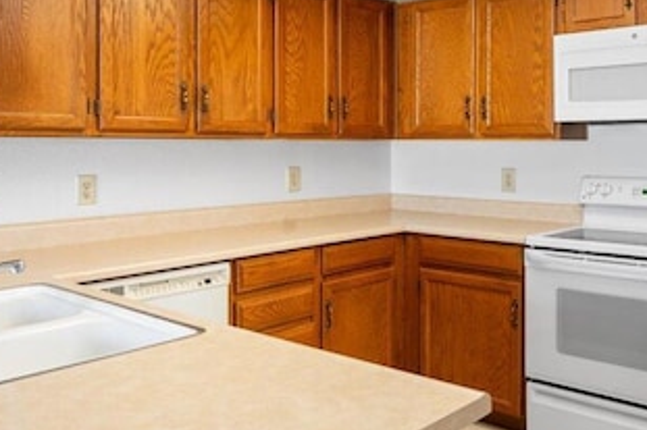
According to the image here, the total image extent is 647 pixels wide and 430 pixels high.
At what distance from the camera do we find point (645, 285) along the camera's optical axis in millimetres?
2484

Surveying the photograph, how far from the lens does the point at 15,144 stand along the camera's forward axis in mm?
2732

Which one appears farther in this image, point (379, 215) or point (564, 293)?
point (379, 215)

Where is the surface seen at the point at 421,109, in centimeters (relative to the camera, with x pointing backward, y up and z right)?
(-360, 57, 53)

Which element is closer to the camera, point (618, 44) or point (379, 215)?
point (618, 44)

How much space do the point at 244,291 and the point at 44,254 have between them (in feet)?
2.42

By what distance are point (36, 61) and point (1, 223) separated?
0.65m

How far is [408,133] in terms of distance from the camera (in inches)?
145

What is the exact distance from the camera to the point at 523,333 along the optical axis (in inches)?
117

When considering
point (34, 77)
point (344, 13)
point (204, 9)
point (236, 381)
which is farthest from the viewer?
point (344, 13)

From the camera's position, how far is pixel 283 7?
321 cm

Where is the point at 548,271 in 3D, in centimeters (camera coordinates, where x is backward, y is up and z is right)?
(-278, -23, 93)

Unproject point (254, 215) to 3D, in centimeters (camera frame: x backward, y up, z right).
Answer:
(-350, 1, -33)

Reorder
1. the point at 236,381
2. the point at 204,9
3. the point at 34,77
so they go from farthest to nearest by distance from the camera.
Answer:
1. the point at 204,9
2. the point at 34,77
3. the point at 236,381

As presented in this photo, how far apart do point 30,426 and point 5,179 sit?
6.32ft

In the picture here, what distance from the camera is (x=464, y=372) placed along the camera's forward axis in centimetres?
319

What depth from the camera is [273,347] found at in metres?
1.38

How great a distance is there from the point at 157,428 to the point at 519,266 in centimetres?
222

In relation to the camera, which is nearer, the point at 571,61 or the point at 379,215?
the point at 571,61

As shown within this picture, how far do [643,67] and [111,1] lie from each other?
211 cm

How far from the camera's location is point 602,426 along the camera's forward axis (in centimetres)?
266

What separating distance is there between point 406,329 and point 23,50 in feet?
6.72

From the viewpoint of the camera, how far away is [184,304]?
2554mm
